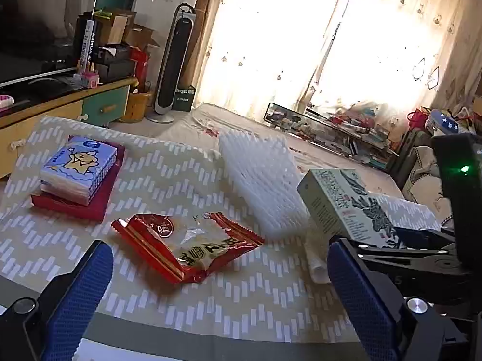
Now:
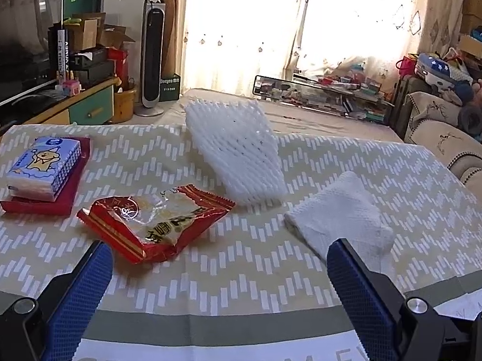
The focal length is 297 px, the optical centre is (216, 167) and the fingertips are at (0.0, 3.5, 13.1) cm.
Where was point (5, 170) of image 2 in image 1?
[34, 161]
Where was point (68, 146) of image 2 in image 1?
[106, 152]
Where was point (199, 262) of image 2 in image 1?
[224, 288]
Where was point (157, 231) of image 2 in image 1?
[191, 254]
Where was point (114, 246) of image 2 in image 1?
[149, 262]
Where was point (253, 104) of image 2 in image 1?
[280, 140]
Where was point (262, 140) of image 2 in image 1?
[290, 180]
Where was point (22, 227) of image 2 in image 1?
[51, 225]
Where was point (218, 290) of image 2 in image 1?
[239, 316]
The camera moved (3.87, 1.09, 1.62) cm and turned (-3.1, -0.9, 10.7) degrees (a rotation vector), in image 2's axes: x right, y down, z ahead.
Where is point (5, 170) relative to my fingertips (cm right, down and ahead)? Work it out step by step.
In image 1: (34, 161)
Lens distortion: too large to triangulate
Depth ≈ 26.5 cm
Right of the camera ≈ -23.0 cm
Down from the camera ≈ 0.4 cm
Offset = (right, down, depth) - fingertips = (-23.0, 0.4, 26.5) - (0.0, 3.5, 13.1) = (-23.0, -3.1, 13.4) cm
Would the fingertips close on that exact spot? no
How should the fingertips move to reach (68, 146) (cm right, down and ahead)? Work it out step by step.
In image 1: (106, 152)
Lens distortion: too large to triangulate
Depth ≈ 26.7 cm
Right of the camera ≈ -14.6 cm
Down from the camera ≈ -2.0 cm
Offset = (right, down, depth) - fingertips = (-14.6, -2.0, 26.7) - (0.0, 3.5, 13.1) = (-14.6, -5.5, 13.6) cm
Would the fingertips close on that exact spot? no
